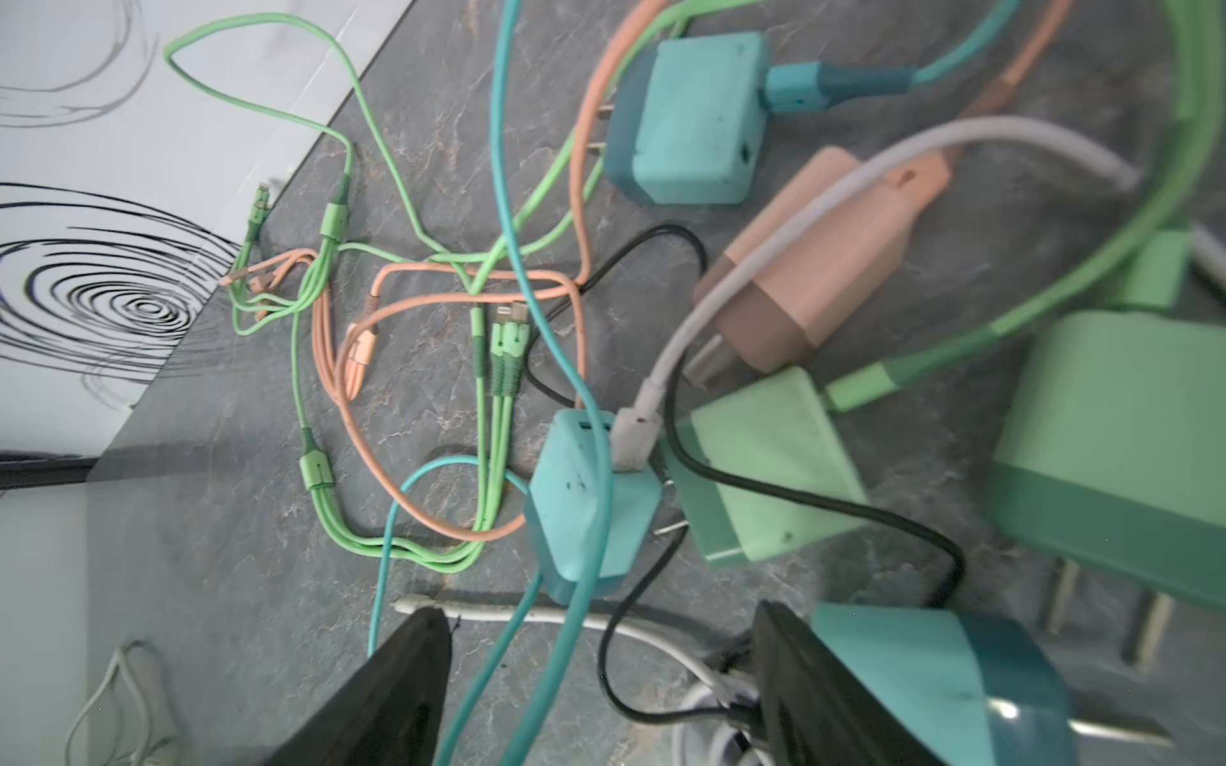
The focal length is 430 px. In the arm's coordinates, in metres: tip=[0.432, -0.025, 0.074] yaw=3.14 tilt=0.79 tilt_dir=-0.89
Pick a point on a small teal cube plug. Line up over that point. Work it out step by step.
Small teal cube plug: at (591, 505)
Where the gripper would land: (692, 555)
Gap right in the image ~ -0.014 m
Gap up in the image ~ 0.020 m
Image right, in the arm's axes = (cos(yaw), sin(yaw)) = (cos(3.14), sin(3.14)) = (-1.000, 0.002)
Image up, in the arm's axes = (-sin(yaw), cos(yaw)) = (-0.002, -1.000)
Move = gap right * image right + gap up * image up = -0.014 * (-1.000, 0.002) + 0.020 * (-0.002, -1.000) = (0.014, -0.020) m
New position = tip + move = (0.432, -0.025) + (0.014, -0.020) = (0.446, -0.045) m
Length of the move = sqrt(0.014**2 + (-0.020)**2) = 0.024 m
Lined up before the move (within 0.02 m)? 0.024 >= 0.02, so no
